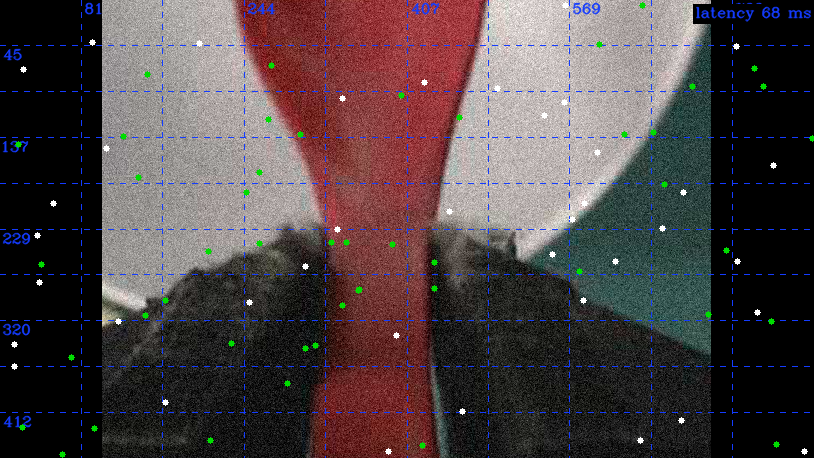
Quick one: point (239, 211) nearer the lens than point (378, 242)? No
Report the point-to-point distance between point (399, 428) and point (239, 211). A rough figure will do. 97 millimetres
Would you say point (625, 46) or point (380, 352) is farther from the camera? Point (625, 46)
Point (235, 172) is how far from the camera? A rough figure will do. 245 millimetres
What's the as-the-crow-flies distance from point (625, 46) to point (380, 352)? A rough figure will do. 85 millimetres
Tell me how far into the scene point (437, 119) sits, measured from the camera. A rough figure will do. 168 millimetres
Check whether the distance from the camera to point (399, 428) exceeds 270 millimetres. No
